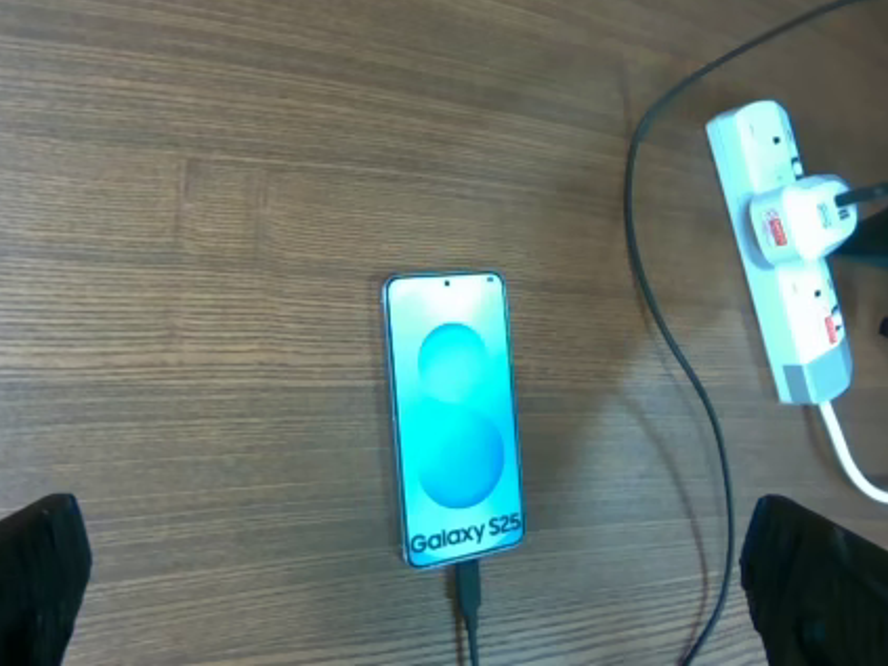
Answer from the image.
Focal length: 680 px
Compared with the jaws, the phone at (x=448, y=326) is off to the right.
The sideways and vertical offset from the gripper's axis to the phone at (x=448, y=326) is 0.5 inches right and 4.0 inches down.
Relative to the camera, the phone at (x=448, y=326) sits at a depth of 13.9 inches.
